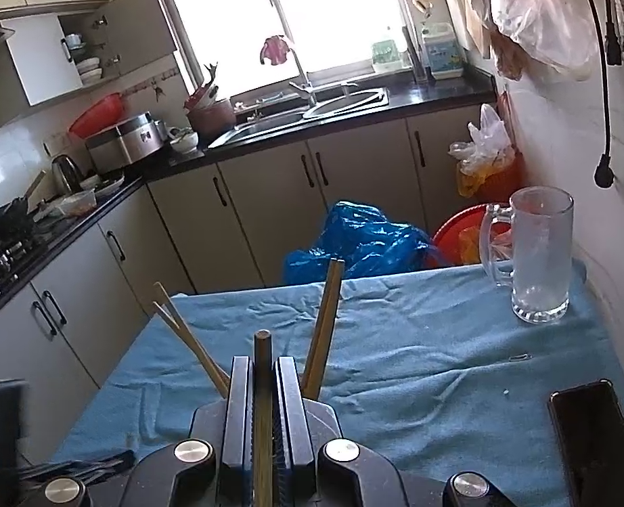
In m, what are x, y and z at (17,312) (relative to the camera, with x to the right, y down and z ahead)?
(-0.843, 0.170, 0.972)

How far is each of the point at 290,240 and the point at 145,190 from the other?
656 millimetres

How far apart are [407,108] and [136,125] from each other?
109.8 centimetres

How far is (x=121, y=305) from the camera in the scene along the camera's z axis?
1436mm

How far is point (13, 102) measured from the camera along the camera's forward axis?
1.319 m

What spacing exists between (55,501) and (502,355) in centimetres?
48.0

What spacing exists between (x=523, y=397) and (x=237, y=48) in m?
2.039

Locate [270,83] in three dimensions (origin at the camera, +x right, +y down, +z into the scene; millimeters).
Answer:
(-195, -871, 2001)

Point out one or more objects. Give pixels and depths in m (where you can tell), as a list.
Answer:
- black phone (599, 474)
- blue bag (365, 247): 0.865 m
- towel (433, 376): 0.449 m
- glass mug (538, 254)

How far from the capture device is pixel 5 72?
124.6cm

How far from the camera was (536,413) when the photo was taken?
14.26 inches

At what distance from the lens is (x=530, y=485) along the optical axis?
298mm

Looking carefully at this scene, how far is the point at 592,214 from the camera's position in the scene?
2.215 feet

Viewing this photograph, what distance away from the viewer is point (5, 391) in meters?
0.198

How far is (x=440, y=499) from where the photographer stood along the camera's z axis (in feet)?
0.226

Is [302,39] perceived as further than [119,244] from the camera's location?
Yes

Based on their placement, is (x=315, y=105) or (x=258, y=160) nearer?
(x=258, y=160)

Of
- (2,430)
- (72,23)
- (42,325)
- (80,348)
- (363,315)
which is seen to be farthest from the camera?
(72,23)
